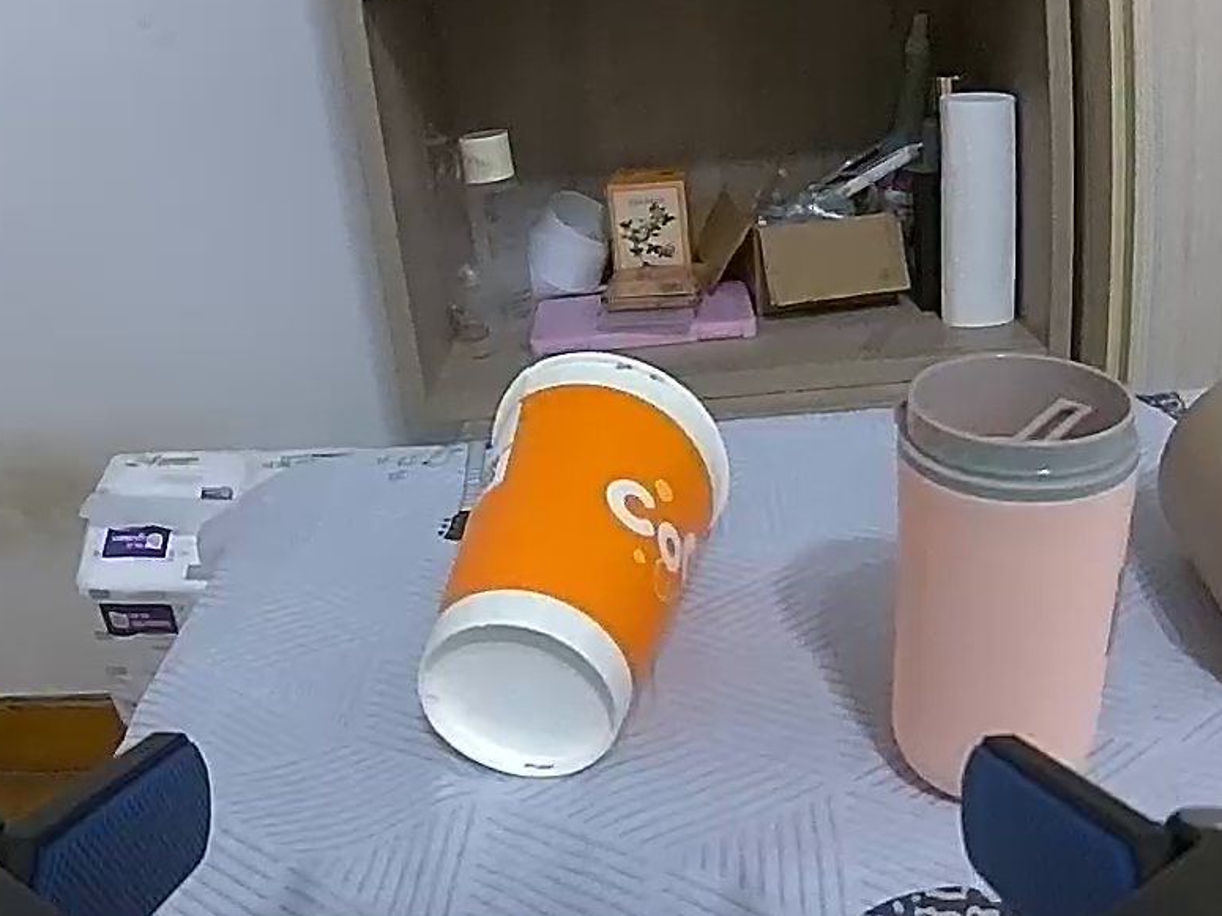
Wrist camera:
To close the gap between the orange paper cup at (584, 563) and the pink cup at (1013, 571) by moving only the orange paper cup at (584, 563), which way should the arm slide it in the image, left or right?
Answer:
right
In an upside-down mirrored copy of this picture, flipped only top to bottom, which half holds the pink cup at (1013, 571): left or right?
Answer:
right
